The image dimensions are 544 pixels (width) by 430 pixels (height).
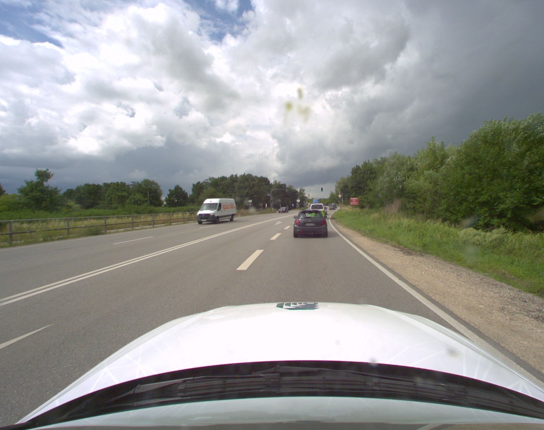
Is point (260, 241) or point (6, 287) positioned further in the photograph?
point (260, 241)

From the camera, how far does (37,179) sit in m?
38.9

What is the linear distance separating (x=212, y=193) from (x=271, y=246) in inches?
1987

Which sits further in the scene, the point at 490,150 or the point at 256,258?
the point at 490,150

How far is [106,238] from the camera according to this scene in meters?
15.2

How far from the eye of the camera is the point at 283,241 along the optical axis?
11.5 metres

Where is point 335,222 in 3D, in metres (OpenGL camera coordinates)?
(6.24, -0.73, -24.12)

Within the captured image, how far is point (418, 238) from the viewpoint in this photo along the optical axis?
10350 millimetres

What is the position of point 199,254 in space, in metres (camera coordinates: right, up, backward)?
(-2.38, -1.30, -8.84)

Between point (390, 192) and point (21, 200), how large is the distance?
51641 millimetres

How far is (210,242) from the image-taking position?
11973 millimetres

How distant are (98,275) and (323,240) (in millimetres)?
8079

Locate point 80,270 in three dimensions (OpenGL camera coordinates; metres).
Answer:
(-4.94, -1.41, -7.16)

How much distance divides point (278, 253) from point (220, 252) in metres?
2.12

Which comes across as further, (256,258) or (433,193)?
(433,193)

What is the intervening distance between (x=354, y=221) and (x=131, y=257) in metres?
18.2

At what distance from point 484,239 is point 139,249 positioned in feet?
41.9

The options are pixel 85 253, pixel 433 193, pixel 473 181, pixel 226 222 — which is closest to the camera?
pixel 85 253

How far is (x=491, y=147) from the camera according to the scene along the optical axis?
518 inches

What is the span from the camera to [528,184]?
1095 centimetres

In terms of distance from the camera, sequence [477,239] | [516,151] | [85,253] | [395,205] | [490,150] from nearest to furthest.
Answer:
[477,239]
[85,253]
[516,151]
[490,150]
[395,205]

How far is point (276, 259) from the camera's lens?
773 centimetres

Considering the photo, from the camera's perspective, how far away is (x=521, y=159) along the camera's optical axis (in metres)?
11.0
